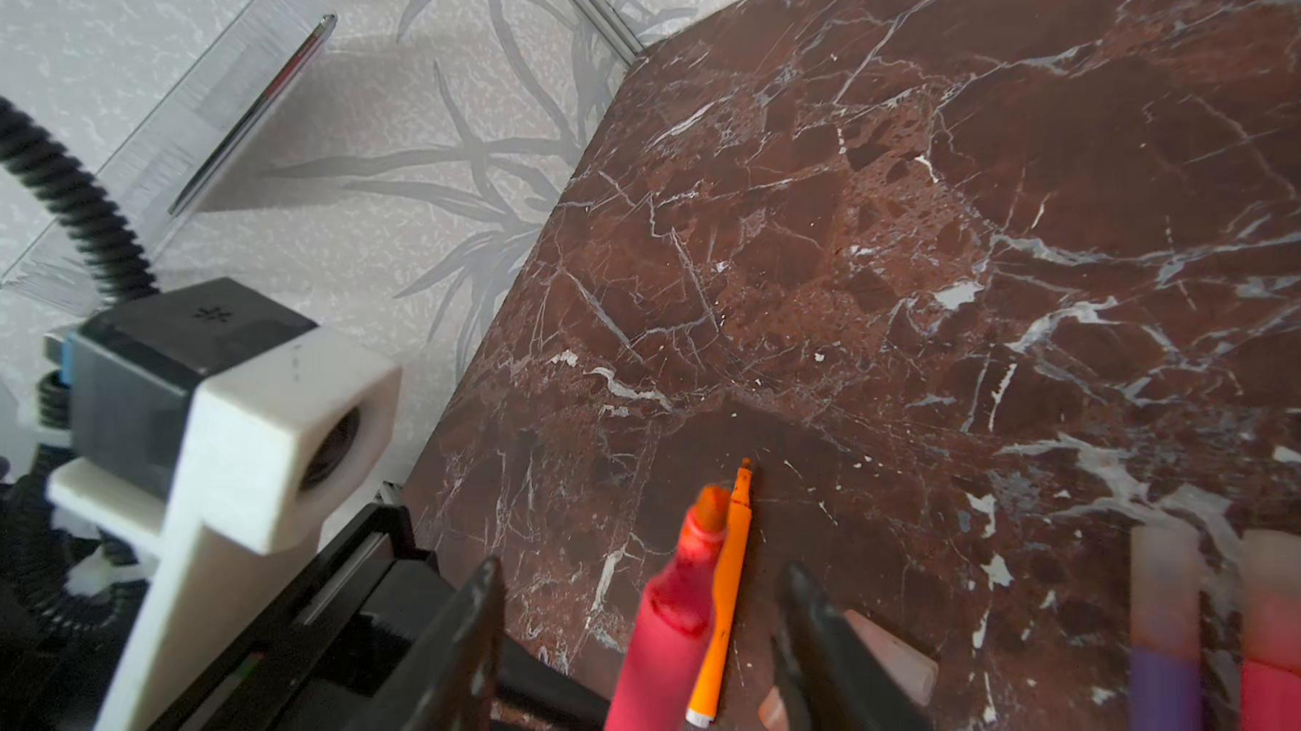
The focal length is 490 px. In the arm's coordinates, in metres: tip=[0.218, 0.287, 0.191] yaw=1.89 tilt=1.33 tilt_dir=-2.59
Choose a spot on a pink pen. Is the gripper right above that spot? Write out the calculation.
Pink pen: at (671, 636)
Going straight down, the gripper lands at: (643, 586)
Gap right in the picture ≈ 0.004 m
Gap up in the picture ≈ -0.009 m
Picture right, in the arm's axes = (cos(yaw), sin(yaw)) = (cos(1.89), sin(1.89)) = (-0.314, 0.949)
Picture up, in the arm's axes = (-sin(yaw), cos(yaw)) = (-0.949, -0.314)
Move = gap right × picture right + gap up × picture up = 0.004 × (-0.314, 0.949) + (-0.009) × (-0.949, -0.314) = (0.007, 0.007) m
New position = tip + move = (0.218, 0.287) + (0.007, 0.007) = (0.225, 0.294) m
Distance to move = √(0.007² + 0.007²) = 0.010 m
Lined up (within 0.02 m)? 0.010 < 0.02, so yes
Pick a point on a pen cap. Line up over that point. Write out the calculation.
Pen cap: at (1167, 563)
Going straight down, the gripper lands at: (643, 586)
Gap right in the picture ≈ 0.082 m
Gap up in the picture ≈ 0.023 m
Picture right, in the arm's axes = (cos(yaw), sin(yaw)) = (cos(1.89), sin(1.89)) = (-0.314, 0.949)
Picture up, in the arm's axes = (-sin(yaw), cos(yaw)) = (-0.949, -0.314)
Move = gap right × picture right + gap up × picture up = 0.082 × (-0.314, 0.949) + 0.023 × (-0.949, -0.314) = (-0.048, 0.071) m
New position = tip + move = (0.218, 0.287) + (-0.048, 0.071) = (0.170, 0.358) m
Distance to move = √((-0.048)² + 0.071²) = 0.086 m
Lined up already (within 0.02 m)? 0.086 ≥ 0.02, so no
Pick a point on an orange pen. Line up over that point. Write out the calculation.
Orange pen: at (710, 696)
Going straight down, the gripper lands at: (643, 586)
Gap right in the picture ≈ -0.105 m, ignoring height (the point only appears right of the landing spot because of the viewpoint)
Gap up in the picture ≈ 0.007 m, ignoring height (the point only appears below the landing spot because of the viewpoint)
Picture right, in the arm's axes = (cos(yaw), sin(yaw)) = (cos(1.89), sin(1.89)) = (-0.314, 0.949)
Picture up, in the arm's axes = (-sin(yaw), cos(yaw)) = (-0.949, -0.314)
Move = gap right × picture right + gap up × picture up = -0.105 × (-0.314, 0.949) + 0.007 × (-0.949, -0.314) = (0.026, -0.102) m
New position = tip + move = (0.218, 0.287) + (0.026, -0.102) = (0.244, 0.185) m
Distance to move = √(0.026² + (-0.102)²) = 0.105 m
Lined up already (within 0.02 m)? 0.105 ≥ 0.02, so no
